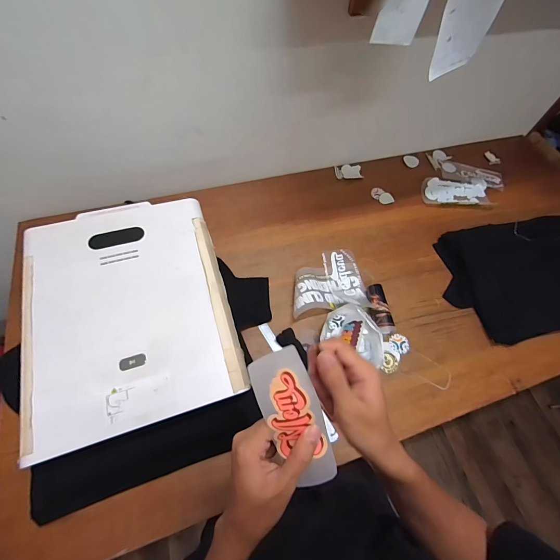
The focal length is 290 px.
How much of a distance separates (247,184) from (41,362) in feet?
2.729

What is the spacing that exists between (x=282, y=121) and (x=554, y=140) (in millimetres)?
1156

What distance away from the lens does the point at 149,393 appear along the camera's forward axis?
55.3 centimetres

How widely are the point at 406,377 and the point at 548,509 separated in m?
1.360

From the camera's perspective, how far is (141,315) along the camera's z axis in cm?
62.5

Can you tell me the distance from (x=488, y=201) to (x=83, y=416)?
1.373 meters

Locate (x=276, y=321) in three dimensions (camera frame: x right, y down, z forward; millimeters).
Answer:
(-9, 116, 819)

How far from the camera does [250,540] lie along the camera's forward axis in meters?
0.261

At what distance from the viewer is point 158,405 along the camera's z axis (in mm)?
546

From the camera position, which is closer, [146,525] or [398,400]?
[146,525]

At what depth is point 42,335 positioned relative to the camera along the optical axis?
581 mm

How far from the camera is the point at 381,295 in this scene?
0.856 metres

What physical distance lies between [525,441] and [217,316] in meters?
1.787

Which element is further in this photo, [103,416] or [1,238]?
[1,238]

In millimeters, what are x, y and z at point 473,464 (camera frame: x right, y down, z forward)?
(942, 899, 1436)

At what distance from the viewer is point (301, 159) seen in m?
1.154

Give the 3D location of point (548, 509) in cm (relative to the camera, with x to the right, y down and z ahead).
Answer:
(124.8, 106.9, 137.2)

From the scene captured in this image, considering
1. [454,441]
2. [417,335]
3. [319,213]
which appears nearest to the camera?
[417,335]

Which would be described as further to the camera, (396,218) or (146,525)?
(396,218)

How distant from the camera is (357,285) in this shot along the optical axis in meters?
0.900

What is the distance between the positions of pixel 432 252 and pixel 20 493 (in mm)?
1205

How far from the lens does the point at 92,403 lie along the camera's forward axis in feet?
1.756

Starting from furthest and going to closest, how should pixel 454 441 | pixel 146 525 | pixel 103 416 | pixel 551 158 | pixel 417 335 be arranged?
1. pixel 454 441
2. pixel 551 158
3. pixel 417 335
4. pixel 146 525
5. pixel 103 416
